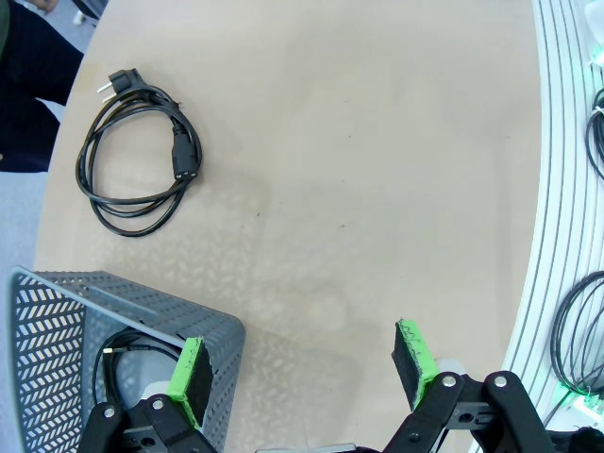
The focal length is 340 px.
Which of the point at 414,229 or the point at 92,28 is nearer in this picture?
the point at 414,229

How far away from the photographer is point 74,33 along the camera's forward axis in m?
1.357

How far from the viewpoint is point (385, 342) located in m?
0.322

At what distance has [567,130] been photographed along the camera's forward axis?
0.304 m

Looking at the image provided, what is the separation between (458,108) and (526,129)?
0.086 meters

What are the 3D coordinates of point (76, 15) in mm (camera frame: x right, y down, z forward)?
(-1289, -1237, 1367)

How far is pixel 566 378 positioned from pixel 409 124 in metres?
0.361

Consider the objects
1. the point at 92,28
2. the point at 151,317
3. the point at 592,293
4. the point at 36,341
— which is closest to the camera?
the point at 151,317

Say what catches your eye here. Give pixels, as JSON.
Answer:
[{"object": "cable", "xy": [137, 150]}]

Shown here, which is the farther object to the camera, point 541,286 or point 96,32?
point 96,32

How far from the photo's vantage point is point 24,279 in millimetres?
248

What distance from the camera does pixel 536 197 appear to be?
1.013ft

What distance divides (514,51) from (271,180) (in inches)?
13.02

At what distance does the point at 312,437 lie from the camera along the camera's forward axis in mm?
326

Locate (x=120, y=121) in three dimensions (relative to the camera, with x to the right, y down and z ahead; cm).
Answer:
(-21.8, -13.2, 35.7)

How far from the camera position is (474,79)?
317 millimetres

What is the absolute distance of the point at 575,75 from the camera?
30.1cm

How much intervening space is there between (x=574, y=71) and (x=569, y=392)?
0.411 m
